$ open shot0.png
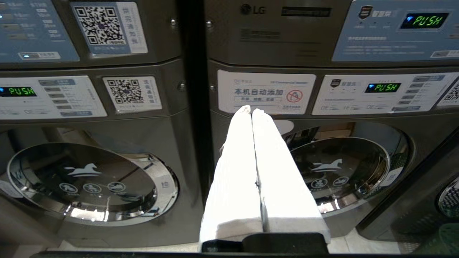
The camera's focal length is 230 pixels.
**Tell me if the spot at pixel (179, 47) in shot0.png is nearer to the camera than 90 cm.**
Yes

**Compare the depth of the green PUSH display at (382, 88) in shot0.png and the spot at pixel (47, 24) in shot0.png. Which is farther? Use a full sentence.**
Checking the green PUSH display at (382, 88) in shot0.png against the spot at pixel (47, 24) in shot0.png, the farther from the camera turns out to be the green PUSH display at (382, 88) in shot0.png.

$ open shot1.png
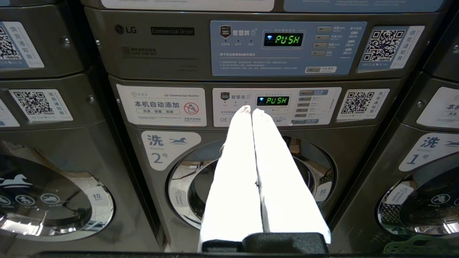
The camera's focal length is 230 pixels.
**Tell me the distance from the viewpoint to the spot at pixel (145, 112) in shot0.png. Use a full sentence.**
The distance between the lens and the spot at pixel (145, 112) in shot0.png is 51.6 cm.

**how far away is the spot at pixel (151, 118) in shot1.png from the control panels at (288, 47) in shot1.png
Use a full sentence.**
A string stretched from the control panels at (288, 47) in shot1.png to the spot at pixel (151, 118) in shot1.png would measure 32.8 cm.

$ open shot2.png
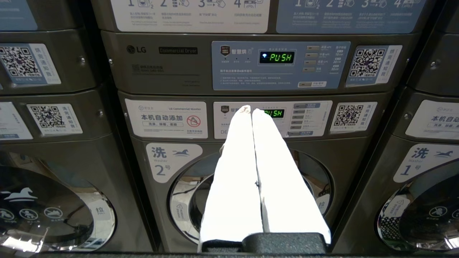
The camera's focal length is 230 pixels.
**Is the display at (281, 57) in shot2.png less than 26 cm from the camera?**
No

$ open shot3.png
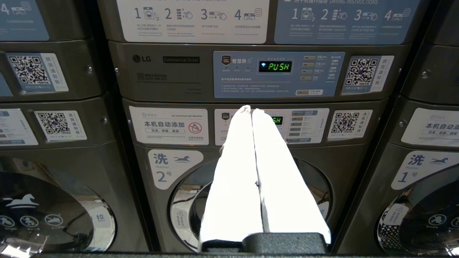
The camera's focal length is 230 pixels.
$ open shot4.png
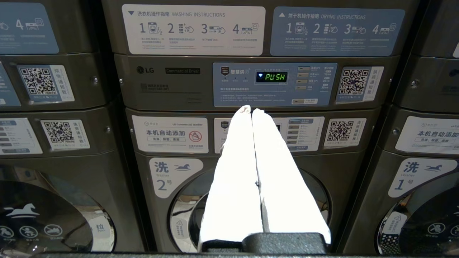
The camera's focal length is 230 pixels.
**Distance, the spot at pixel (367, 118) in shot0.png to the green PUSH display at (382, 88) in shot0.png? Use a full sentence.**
Measured point to point, the spot at pixel (367, 118) in shot0.png and the green PUSH display at (382, 88) in shot0.png are 8.2 cm apart.

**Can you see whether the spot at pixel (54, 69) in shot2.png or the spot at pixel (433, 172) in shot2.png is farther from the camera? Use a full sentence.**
Of the spot at pixel (54, 69) in shot2.png and the spot at pixel (433, 172) in shot2.png, the one with the larger depth is the spot at pixel (433, 172) in shot2.png.

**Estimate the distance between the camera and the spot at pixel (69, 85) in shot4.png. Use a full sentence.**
The distance from the camera to the spot at pixel (69, 85) in shot4.png is 53.2 cm.

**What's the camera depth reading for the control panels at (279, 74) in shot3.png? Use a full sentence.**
The control panels at (279, 74) in shot3.png appears at a camera distance of 50.7 cm.

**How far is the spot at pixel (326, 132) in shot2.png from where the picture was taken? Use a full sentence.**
The camera is separated from the spot at pixel (326, 132) in shot2.png by 60.0 cm.

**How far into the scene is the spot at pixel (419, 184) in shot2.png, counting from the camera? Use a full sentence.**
The distance between the camera and the spot at pixel (419, 184) in shot2.png comes out to 69.8 cm.

